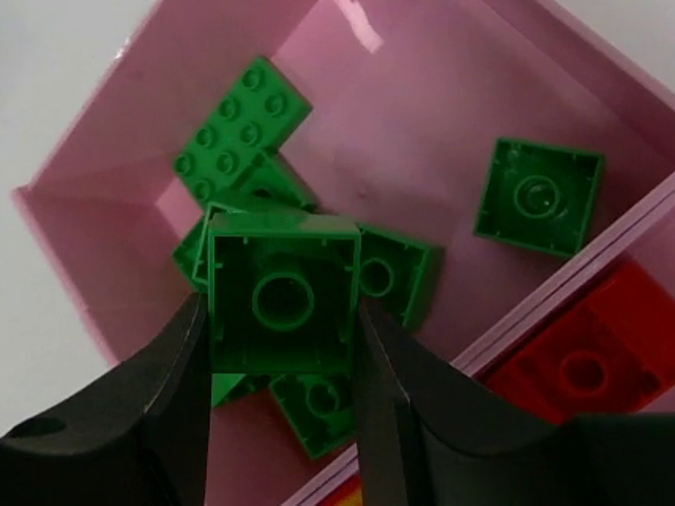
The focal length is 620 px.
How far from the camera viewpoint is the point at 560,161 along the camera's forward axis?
18.9 cm

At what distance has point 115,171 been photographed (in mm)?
248

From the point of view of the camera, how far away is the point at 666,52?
0.650 ft

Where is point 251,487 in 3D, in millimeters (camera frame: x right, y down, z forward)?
(-28, 75, 201)

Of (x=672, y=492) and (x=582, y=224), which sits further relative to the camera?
(x=582, y=224)

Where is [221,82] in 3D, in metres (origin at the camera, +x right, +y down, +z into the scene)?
(-0.048, -0.070, 0.248)

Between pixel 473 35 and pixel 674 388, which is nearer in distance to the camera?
pixel 674 388

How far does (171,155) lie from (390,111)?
0.321ft

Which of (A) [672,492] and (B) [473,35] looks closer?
(A) [672,492]

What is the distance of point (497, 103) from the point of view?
217 millimetres

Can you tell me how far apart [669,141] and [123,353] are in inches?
6.83

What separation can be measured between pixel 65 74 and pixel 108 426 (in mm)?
292

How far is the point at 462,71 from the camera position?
0.728ft

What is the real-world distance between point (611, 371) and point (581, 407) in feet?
0.045

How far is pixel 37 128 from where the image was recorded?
0.323 meters

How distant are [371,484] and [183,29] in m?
0.171

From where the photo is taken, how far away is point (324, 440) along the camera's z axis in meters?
0.224

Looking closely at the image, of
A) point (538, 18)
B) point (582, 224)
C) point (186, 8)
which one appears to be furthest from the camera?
point (186, 8)

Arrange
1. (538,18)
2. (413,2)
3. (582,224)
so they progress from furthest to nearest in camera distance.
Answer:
(413,2) > (582,224) > (538,18)

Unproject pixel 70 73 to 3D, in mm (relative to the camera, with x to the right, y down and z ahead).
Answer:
(-141, -95, 313)

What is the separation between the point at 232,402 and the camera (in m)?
0.223

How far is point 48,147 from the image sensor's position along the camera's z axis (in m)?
0.320

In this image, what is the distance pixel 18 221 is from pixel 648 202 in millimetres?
309
